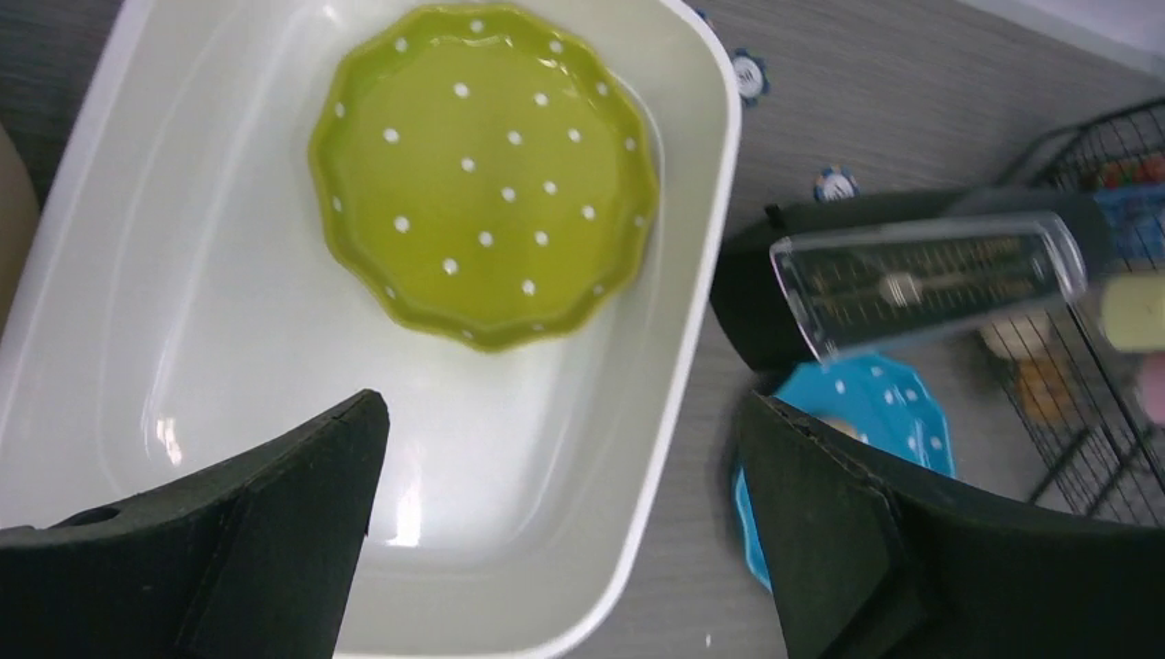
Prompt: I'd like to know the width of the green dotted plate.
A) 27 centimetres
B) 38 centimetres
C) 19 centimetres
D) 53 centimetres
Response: C

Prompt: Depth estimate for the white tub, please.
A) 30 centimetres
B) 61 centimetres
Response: A

